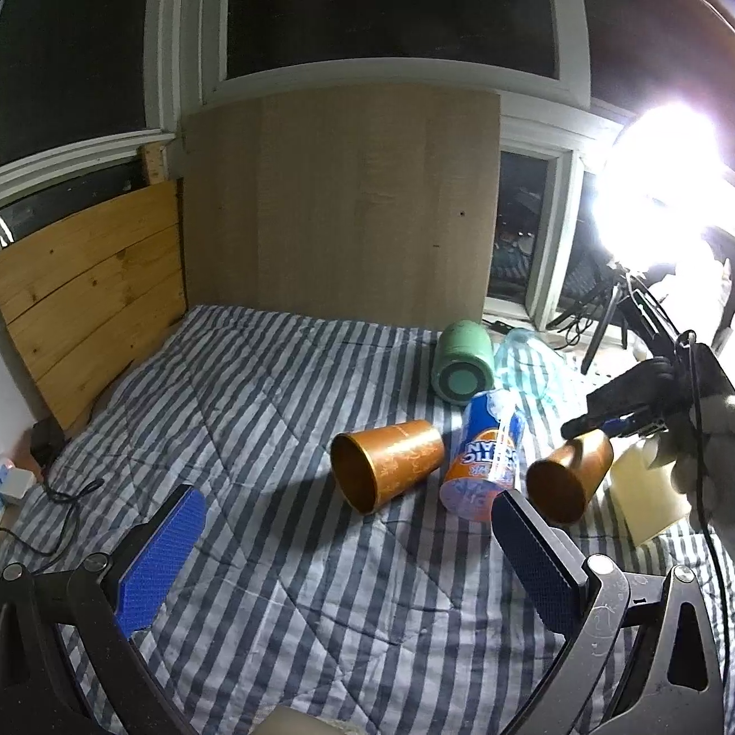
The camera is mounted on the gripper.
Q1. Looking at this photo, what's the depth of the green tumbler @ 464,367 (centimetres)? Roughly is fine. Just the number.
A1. 40

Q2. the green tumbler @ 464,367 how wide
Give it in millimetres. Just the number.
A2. 75

